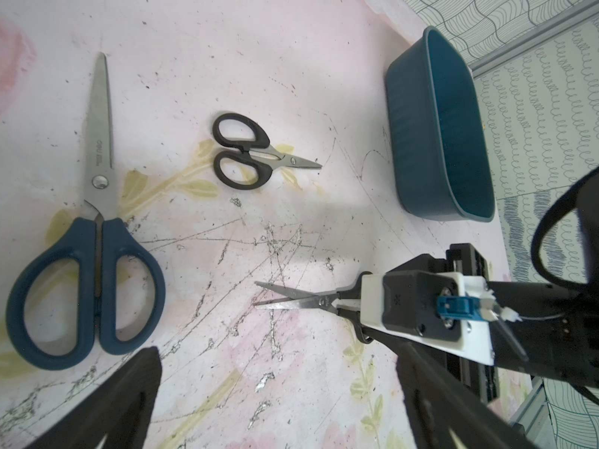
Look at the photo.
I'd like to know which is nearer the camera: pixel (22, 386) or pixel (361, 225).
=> pixel (22, 386)
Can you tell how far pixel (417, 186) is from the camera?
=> 32.3 centimetres
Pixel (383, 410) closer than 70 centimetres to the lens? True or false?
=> true
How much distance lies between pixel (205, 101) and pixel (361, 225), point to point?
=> 19.7 centimetres
